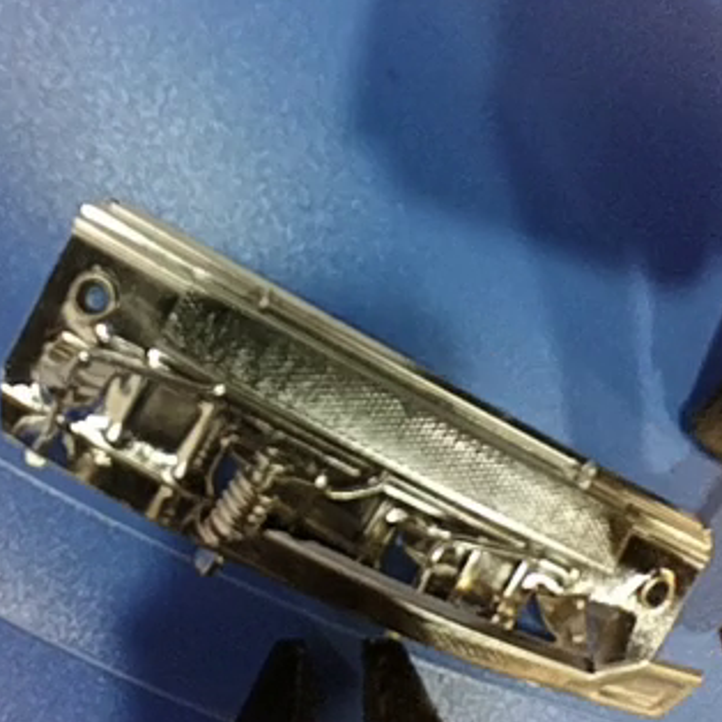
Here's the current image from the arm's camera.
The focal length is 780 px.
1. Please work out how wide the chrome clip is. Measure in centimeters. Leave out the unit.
3.1
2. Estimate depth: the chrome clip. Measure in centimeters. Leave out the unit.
9.2
